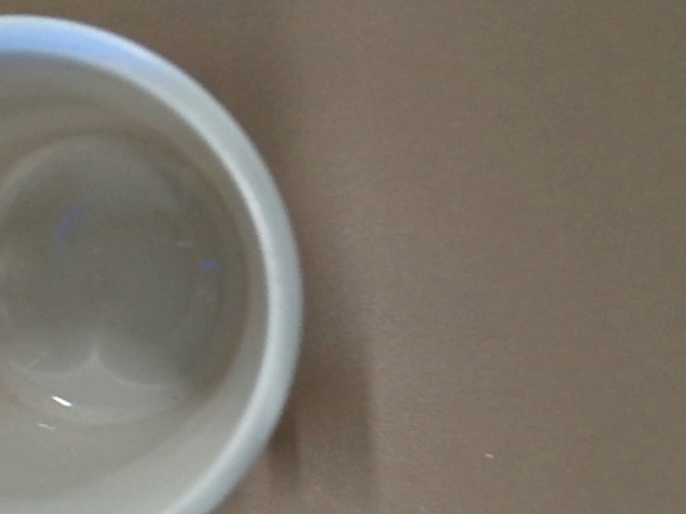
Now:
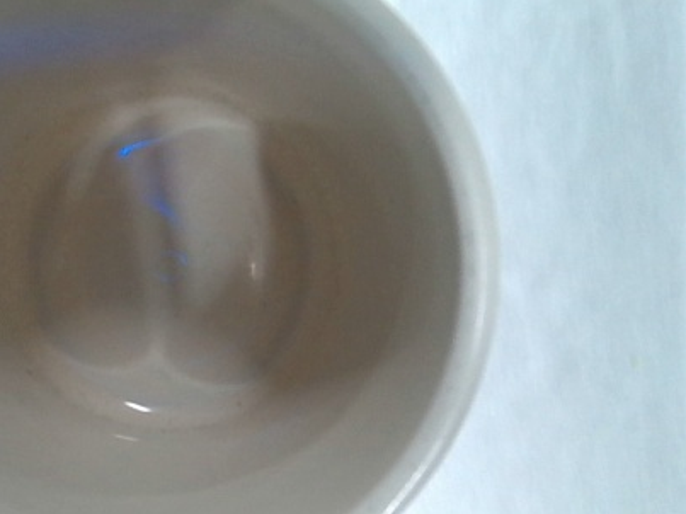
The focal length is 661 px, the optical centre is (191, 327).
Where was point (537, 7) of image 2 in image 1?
out of view
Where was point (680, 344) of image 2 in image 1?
out of view
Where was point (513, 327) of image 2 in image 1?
out of view
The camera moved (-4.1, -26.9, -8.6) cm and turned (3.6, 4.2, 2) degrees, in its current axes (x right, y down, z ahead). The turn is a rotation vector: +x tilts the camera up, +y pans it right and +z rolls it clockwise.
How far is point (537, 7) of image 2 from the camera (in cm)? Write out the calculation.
Same point in image 1: out of view, so can't triangulate
Depth by eye ≈ 26.5 cm
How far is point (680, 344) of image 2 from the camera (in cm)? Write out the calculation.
Same point in image 1: out of view, so can't triangulate
Depth by eye ≈ 27.5 cm
